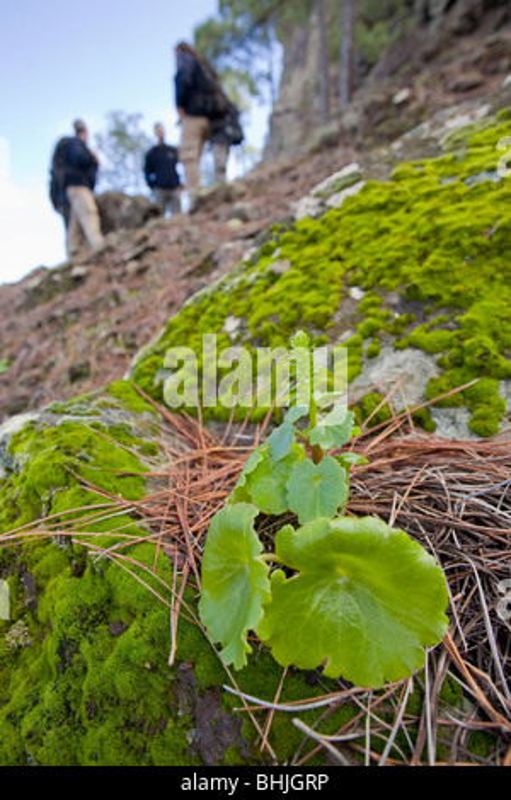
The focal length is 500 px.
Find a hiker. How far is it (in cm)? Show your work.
Pixel: (195, 111)
Edge pixels: (191, 210), (195, 50)
Apparent span = sqrt((195 - 191)**2 + (210 - 50)**2) = 160 px
True span ~ 158.1 cm
Depth = focal length * true span / apparent span = 500 * 158.1 / 160 = 494.1 cm
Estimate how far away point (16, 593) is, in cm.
122.1
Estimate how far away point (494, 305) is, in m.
1.513
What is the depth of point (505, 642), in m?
1.053
